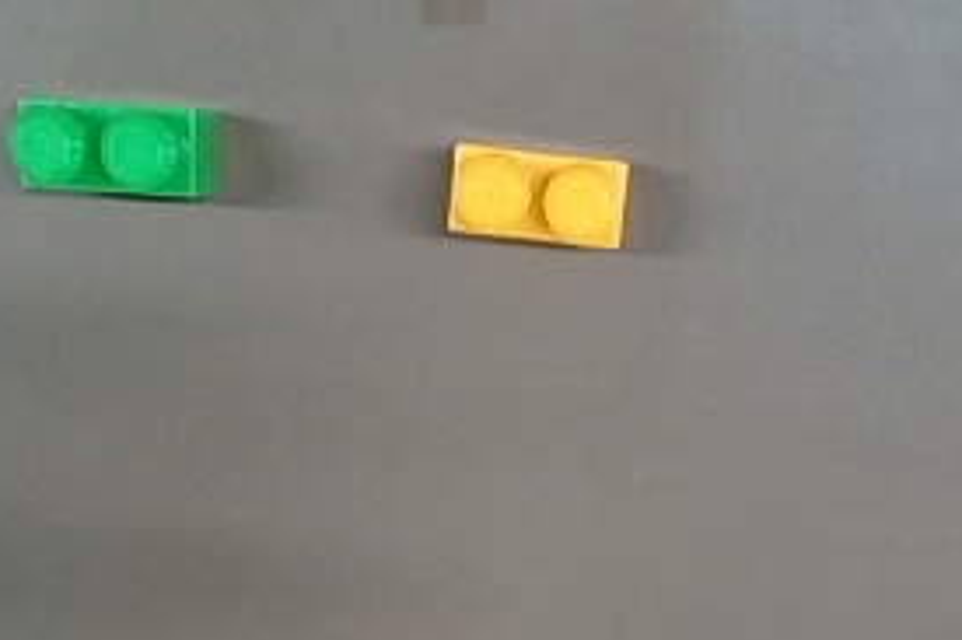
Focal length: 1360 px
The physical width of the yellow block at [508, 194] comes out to 31 millimeters.
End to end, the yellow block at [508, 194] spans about 60 millimeters.
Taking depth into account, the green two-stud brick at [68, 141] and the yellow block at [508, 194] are 154 millimeters apart.
